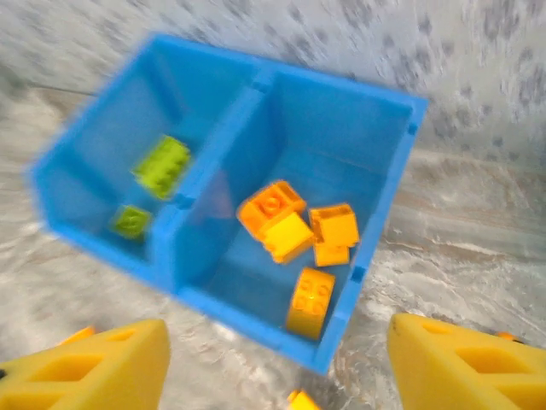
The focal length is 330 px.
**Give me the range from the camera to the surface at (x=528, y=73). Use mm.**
297mm

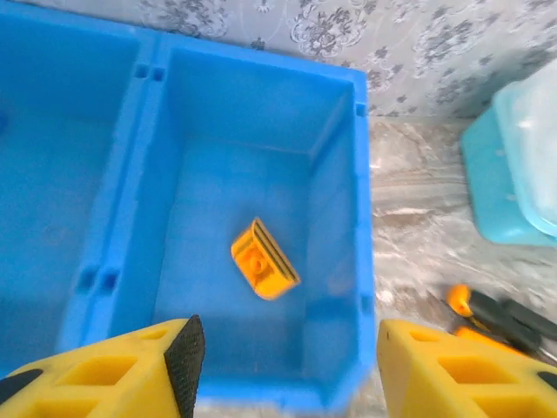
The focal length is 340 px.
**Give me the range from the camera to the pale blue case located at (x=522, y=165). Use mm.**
303mm

